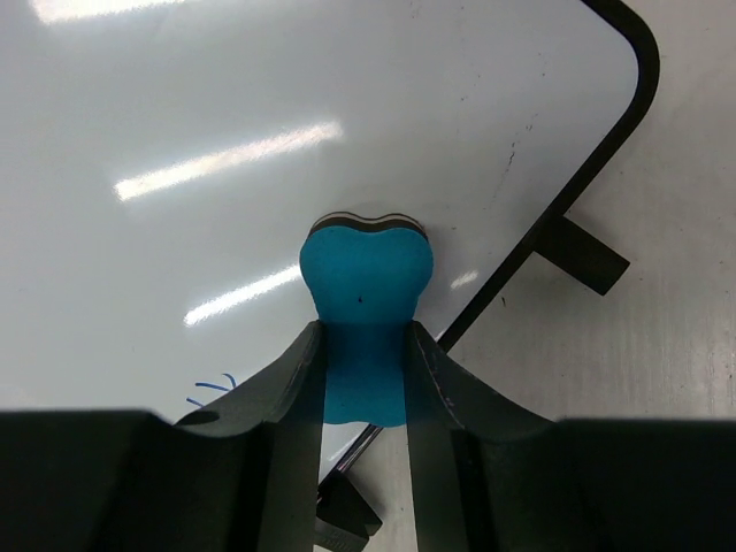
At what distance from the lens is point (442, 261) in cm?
15.4

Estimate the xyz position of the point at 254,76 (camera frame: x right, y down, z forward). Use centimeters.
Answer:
(-3.5, -6.3, 13.6)

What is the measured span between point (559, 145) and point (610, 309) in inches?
2.39

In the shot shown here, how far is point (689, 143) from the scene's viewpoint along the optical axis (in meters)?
0.14

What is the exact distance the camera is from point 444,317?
162 mm

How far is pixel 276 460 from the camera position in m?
0.06

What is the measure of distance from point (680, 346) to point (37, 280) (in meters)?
0.23

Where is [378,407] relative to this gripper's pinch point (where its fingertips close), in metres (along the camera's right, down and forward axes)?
(0.005, 0.026, 0.007)

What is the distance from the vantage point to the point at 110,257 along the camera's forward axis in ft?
0.52

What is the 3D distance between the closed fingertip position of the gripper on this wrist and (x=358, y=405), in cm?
2.6

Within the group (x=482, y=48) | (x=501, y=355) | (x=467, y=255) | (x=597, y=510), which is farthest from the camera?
(x=501, y=355)

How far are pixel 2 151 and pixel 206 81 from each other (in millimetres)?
75

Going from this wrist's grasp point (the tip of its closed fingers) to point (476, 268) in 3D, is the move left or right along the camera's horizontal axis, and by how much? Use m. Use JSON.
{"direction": "right", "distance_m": 0.038}

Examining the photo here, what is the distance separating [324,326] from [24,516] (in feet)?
0.36

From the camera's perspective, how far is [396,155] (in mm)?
142

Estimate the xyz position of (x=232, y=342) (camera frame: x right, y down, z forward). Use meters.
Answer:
(-0.052, 0.023, 0.170)

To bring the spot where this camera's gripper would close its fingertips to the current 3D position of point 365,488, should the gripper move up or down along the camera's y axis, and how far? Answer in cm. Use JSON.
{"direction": "down", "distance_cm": 7.9}

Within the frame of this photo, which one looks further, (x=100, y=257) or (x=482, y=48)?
(x=100, y=257)

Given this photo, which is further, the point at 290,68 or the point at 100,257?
the point at 100,257

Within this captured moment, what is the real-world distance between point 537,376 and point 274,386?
0.12m

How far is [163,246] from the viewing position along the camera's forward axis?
157 mm

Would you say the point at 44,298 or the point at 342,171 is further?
the point at 44,298

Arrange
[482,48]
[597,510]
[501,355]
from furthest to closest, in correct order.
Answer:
1. [501,355]
2. [482,48]
3. [597,510]

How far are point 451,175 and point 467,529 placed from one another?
0.354 feet

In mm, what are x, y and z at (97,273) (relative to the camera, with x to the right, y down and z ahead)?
(-99, -3, 162)

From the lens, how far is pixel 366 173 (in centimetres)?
14.5

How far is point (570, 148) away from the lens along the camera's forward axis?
0.14 metres
